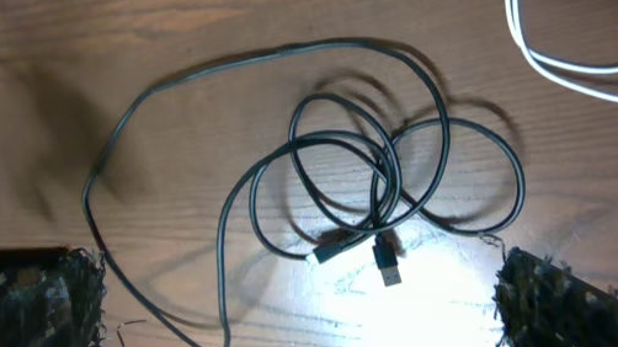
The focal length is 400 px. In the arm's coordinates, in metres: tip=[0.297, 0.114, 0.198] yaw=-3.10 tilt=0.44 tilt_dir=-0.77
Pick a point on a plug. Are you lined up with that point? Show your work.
Plug: pixel (385, 259)
Spot straight below the gripper: (381, 164)
Gap right in the image ≈ 0.006 m
Gap up in the image ≈ -0.069 m
Image right, in the arm's axes = (cos(yaw), sin(yaw)) = (cos(-3.10), sin(-3.10)) = (-0.999, -0.042)
Image up, in the arm's axes = (-sin(yaw), cos(yaw)) = (0.042, -0.999)
Move = gap right · image right + gap up · image up = 0.006 · (-0.999, -0.042) + (-0.069) · (0.042, -0.999) = (-0.009, 0.069) m
Goal = tip + move = (0.297, 0.114) + (-0.009, 0.069) = (0.288, 0.183) m
Length of the move = √((-0.009)² + 0.069²) = 0.070 m
Lined up (within 0.02 m)? 0.070 ≥ 0.02, so no
